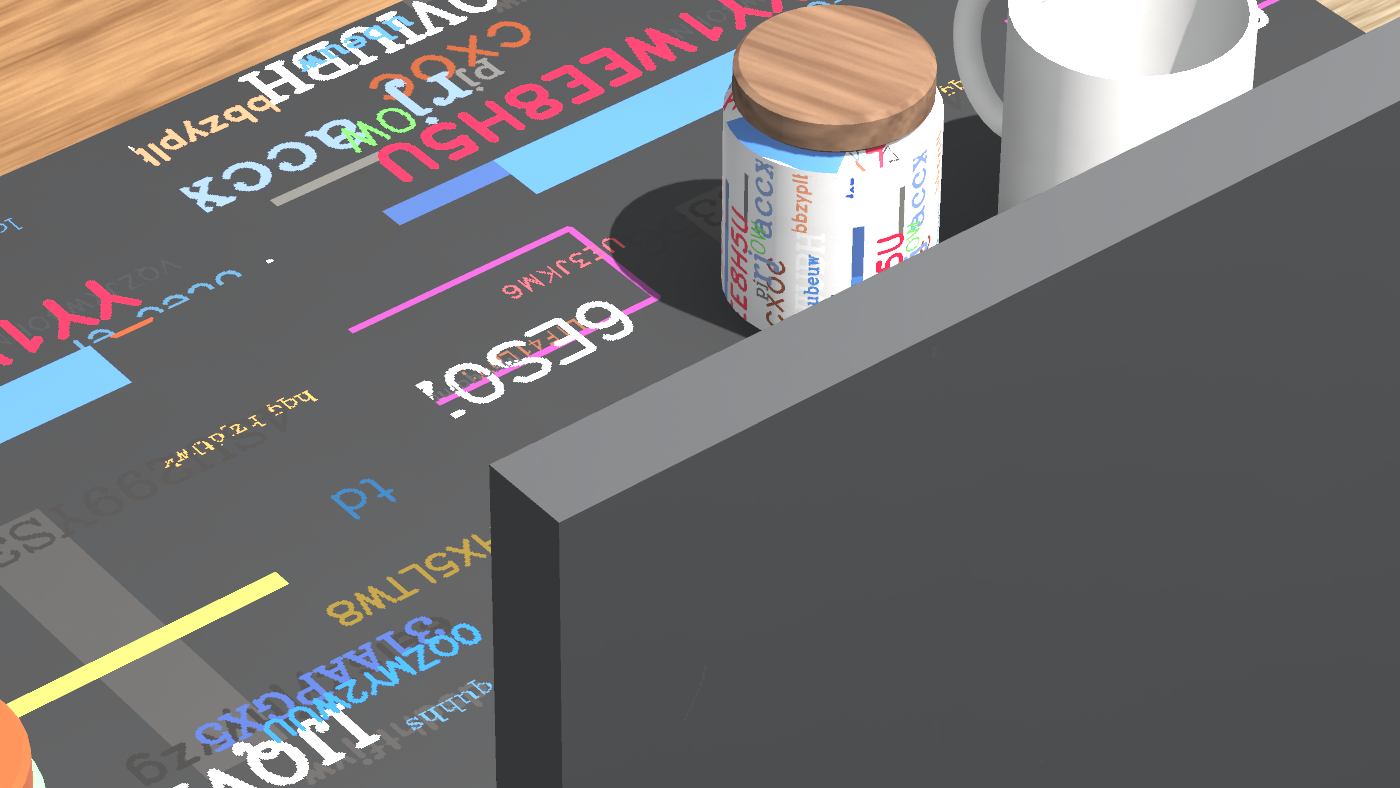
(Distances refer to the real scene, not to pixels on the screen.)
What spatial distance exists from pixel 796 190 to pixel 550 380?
0.363ft

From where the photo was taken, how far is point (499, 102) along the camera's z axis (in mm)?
2052

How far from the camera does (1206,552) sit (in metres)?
1.10

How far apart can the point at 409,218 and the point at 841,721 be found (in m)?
0.97

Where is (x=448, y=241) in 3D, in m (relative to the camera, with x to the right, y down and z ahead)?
(-0.089, -0.054, 1.986)

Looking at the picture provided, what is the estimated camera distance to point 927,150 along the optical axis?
6.235 feet

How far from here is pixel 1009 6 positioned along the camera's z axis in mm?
1926

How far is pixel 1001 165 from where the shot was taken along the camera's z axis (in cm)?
196.4

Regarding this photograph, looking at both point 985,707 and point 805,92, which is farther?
point 805,92

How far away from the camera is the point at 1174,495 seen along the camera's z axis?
1.08m

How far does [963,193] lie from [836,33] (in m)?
0.12

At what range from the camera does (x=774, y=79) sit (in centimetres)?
189.3

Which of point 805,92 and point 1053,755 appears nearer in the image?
point 1053,755

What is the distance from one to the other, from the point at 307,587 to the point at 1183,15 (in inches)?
14.98

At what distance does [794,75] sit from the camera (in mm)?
1895

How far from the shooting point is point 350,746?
1.78 m

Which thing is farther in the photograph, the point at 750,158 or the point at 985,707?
the point at 750,158

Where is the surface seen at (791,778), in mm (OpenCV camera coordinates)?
(17, 72, 1046)

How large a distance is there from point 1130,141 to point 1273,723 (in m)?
0.78

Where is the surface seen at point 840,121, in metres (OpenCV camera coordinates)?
(0.047, -0.091, 1.876)
